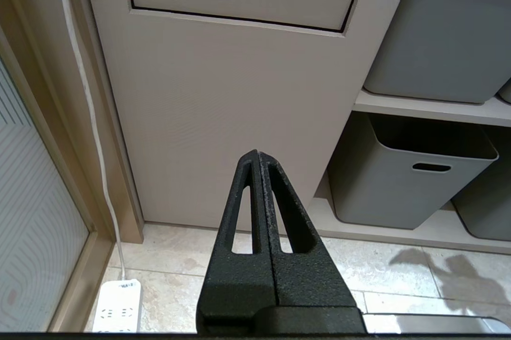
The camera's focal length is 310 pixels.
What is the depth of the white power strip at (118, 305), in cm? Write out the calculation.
True size ≈ 9.6 cm
Edge pixels: (97, 305), (140, 306)
Apparent size = √((140 - 97)² + (306 - 305)²) = 43 px
Depth = focal length · true size / apparent size = 310 · 9.6 / 43 = 69.2 cm
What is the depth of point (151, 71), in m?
0.505
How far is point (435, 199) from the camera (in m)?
0.729
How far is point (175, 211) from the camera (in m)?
0.822
